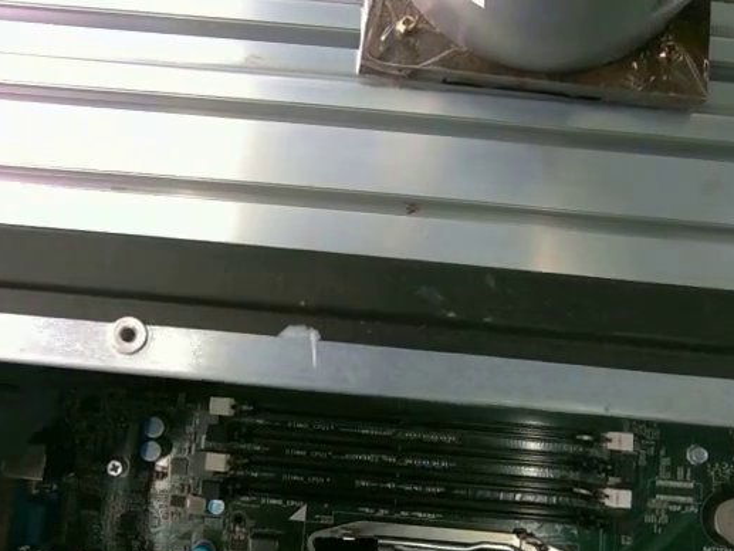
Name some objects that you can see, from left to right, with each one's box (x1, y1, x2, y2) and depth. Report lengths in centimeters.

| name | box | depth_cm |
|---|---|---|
| black RAM slot | [217, 440, 608, 489] | 21.9 |
| black RAM slot | [230, 479, 606, 525] | 21.7 |

